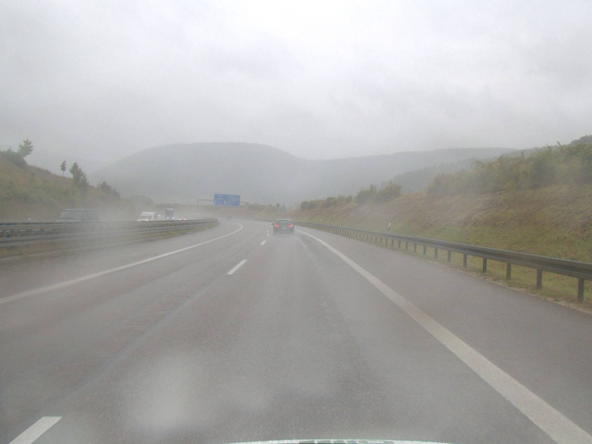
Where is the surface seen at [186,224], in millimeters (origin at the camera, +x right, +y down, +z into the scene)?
(-11740, 295, 64362)

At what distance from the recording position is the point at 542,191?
31077 mm

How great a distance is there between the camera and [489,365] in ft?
20.6

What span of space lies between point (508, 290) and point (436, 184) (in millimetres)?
45853

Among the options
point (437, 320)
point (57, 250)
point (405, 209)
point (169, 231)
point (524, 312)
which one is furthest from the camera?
point (405, 209)

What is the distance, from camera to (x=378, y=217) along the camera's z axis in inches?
2779

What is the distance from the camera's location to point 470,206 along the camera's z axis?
40661 millimetres

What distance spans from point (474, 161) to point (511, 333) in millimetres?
41235

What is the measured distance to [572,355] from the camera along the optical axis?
672 centimetres

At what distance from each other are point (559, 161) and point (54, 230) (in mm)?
27078

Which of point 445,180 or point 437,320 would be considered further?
point 445,180

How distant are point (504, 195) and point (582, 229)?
1612 cm

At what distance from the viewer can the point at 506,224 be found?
29620 mm

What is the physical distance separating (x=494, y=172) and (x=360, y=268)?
25.8 meters

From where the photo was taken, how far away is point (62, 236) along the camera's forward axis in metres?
26.4

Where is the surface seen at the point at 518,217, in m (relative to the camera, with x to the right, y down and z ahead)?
(10.99, -0.21, 29.17)

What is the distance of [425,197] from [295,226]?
18.1 metres

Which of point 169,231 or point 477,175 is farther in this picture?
point 169,231

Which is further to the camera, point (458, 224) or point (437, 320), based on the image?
point (458, 224)

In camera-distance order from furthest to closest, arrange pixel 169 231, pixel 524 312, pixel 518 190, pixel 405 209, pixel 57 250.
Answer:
1. pixel 405 209
2. pixel 169 231
3. pixel 518 190
4. pixel 57 250
5. pixel 524 312

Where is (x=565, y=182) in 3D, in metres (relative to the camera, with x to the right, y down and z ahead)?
(13.65, -1.89, 29.80)

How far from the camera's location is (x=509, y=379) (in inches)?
224

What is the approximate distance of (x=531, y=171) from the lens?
113ft
